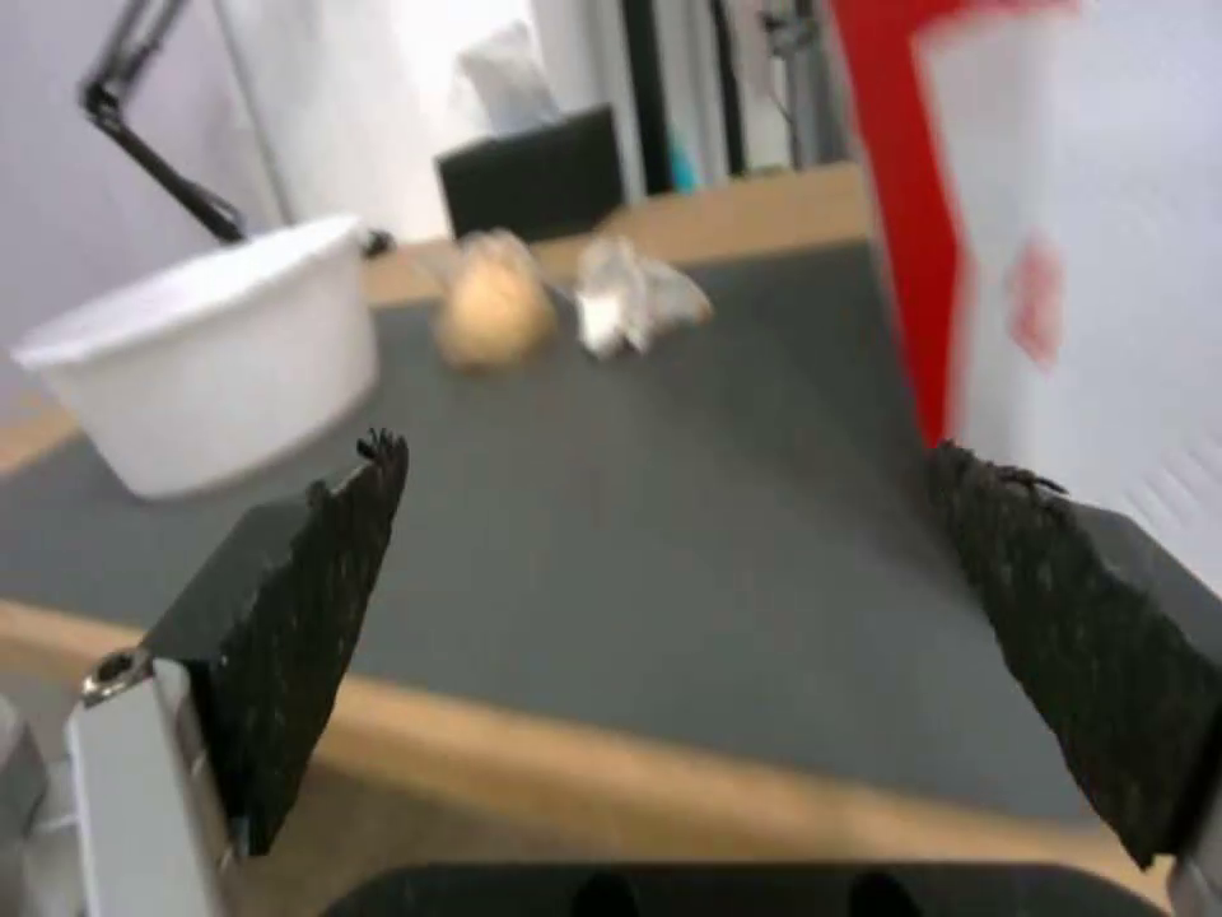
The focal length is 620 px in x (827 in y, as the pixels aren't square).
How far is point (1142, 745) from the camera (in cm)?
7.5
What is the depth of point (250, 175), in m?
1.021
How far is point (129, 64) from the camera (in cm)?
83.4
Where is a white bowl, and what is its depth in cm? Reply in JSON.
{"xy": [211, 369], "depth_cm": 38.4}
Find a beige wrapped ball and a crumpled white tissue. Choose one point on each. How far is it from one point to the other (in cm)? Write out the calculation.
Beige wrapped ball: pixel (494, 307), depth: about 44.7 cm
Crumpled white tissue: pixel (632, 297), depth: about 42.2 cm
Difference in the image plane: about 9.9 cm
Depth difference = 44.7 - 42.2 = 2.5 cm
Distance = sqrt(difference in the image plane^2 + depth difference^2) = sqrt(9.9^2 + 2.5^2) = 10.2 cm
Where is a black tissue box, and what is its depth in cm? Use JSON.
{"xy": [536, 180], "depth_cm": 73.5}
